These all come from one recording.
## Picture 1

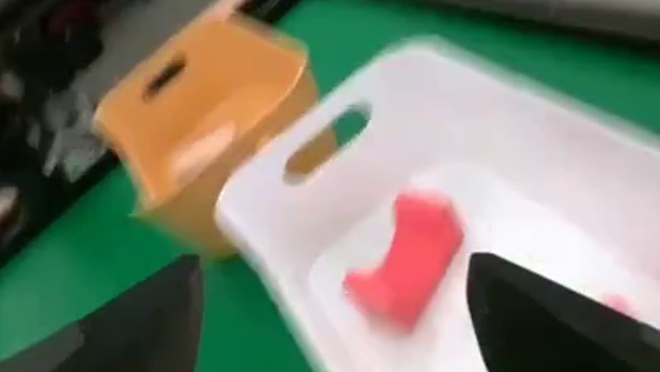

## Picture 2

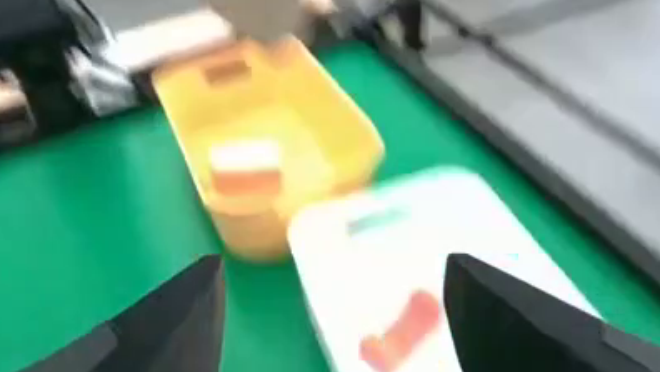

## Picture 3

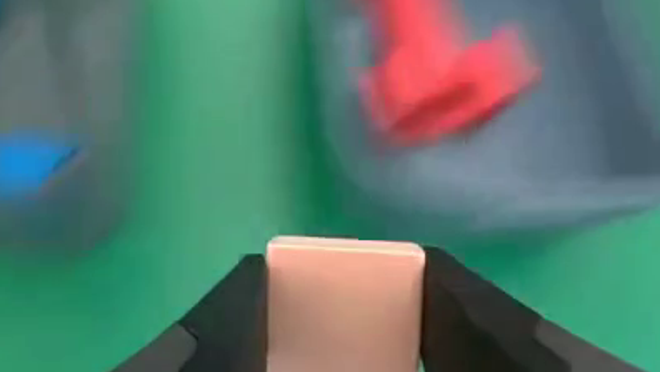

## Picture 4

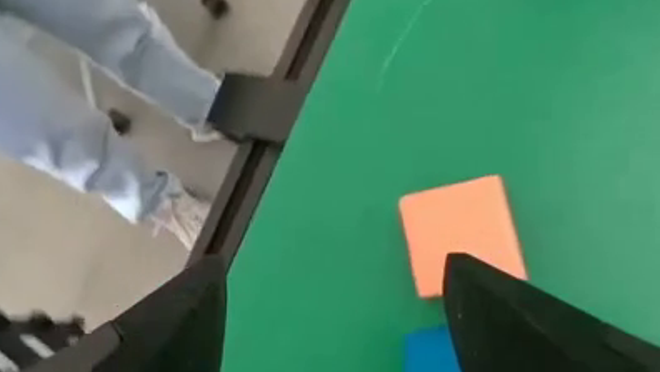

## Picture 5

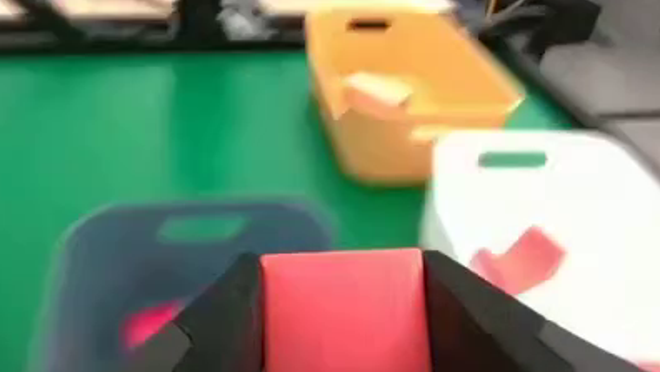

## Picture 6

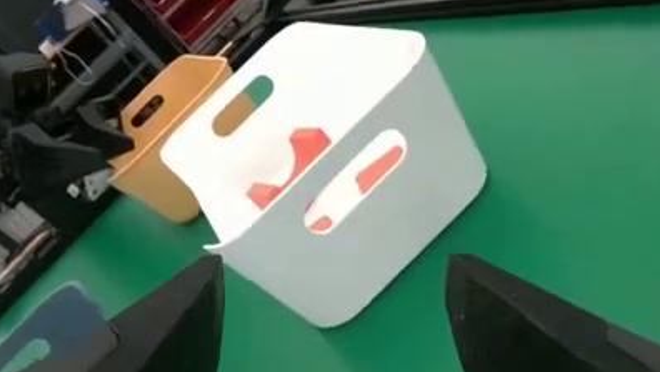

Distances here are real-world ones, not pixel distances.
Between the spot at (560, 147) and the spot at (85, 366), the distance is 25.4 centimetres.
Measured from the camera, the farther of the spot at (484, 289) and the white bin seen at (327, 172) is the white bin seen at (327, 172).
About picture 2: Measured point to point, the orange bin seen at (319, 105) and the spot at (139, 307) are 40.9 centimetres apart.
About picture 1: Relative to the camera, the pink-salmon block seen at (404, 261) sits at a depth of 27.2 centimetres.
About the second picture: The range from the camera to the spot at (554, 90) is 192.8 centimetres.
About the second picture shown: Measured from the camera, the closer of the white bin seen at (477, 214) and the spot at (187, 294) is the spot at (187, 294).
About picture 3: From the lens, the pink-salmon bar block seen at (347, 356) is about 9.6 centimetres away.
